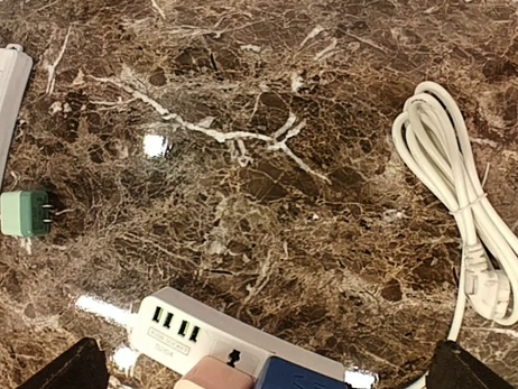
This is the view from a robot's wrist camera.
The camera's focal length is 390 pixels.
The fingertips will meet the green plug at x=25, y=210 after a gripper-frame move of 21.2 cm to the left, 6.7 cm down and 18.4 cm forward.
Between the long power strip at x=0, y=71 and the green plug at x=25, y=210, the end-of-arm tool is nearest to the green plug.
